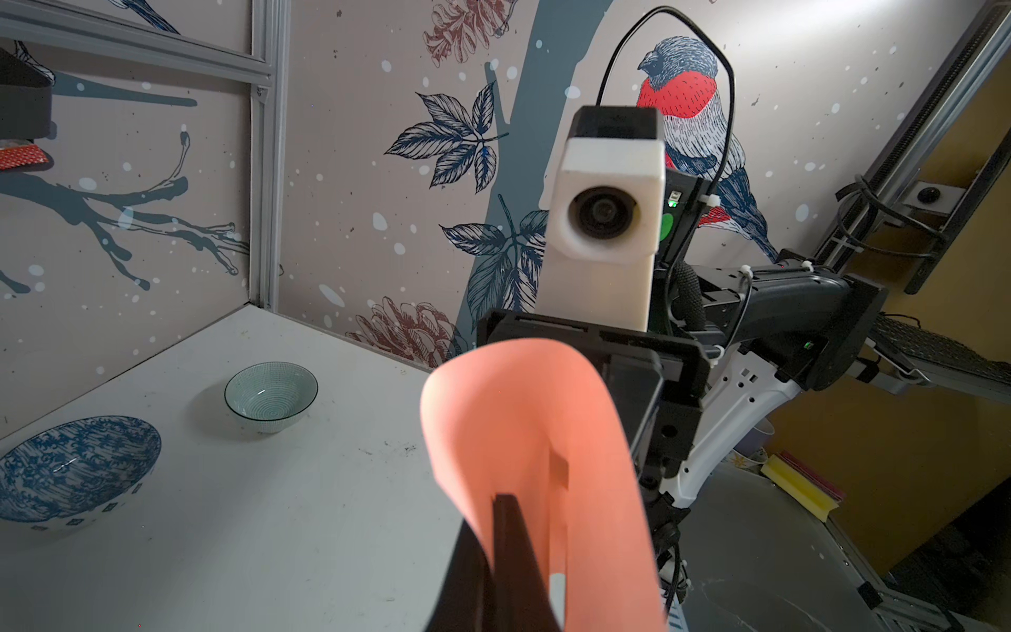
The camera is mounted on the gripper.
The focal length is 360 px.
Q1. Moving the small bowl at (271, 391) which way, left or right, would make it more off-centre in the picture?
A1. Left.

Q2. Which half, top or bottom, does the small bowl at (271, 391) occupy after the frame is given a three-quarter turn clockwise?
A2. Bottom.

